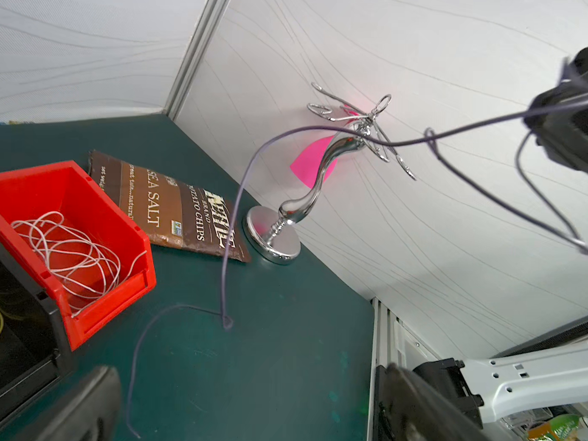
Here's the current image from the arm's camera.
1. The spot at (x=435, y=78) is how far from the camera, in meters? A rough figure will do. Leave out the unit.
0.60
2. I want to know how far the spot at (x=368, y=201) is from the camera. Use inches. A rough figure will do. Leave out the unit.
28
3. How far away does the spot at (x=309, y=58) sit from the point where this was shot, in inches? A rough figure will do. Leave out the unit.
25
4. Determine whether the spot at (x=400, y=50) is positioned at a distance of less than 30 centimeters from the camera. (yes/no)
no
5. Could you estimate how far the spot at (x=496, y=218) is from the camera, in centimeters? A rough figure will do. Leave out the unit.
65
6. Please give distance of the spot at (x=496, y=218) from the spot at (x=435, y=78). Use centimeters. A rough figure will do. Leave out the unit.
29
